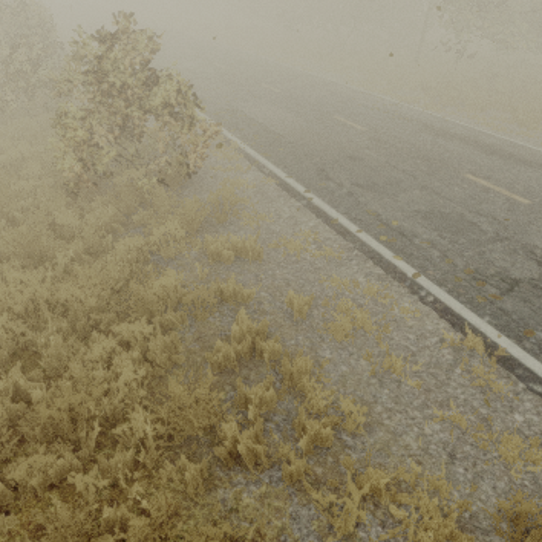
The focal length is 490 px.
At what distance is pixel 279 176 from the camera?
34.7 ft

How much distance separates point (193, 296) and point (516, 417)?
3.67m

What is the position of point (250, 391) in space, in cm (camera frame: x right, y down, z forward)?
(-25, 118, 518)

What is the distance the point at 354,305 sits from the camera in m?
6.95

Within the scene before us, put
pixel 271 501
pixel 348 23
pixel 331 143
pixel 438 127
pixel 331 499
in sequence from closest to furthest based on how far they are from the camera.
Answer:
pixel 331 499, pixel 271 501, pixel 331 143, pixel 438 127, pixel 348 23

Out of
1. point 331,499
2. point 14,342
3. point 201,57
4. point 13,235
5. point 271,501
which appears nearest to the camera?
point 331,499

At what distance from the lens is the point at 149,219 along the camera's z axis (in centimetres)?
802

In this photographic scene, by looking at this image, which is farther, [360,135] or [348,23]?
[348,23]

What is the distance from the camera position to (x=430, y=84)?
19932 mm

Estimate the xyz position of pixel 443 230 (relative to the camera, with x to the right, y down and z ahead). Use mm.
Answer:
(2817, -756, 8815)

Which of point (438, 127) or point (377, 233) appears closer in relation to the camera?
point (377, 233)

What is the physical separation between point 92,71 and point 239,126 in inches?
227

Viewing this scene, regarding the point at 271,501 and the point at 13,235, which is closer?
the point at 271,501

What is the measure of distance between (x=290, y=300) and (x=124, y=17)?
5976 millimetres

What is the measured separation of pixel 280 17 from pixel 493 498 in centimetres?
3193

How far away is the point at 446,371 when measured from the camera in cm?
621

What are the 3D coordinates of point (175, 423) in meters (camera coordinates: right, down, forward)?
(-0.99, 1.49, 5.04)

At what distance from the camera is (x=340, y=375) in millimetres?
5926

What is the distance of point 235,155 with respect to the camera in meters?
11.5

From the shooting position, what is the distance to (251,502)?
4575 mm

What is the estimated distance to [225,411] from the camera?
5325 mm

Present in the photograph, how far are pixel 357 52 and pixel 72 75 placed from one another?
21.7m
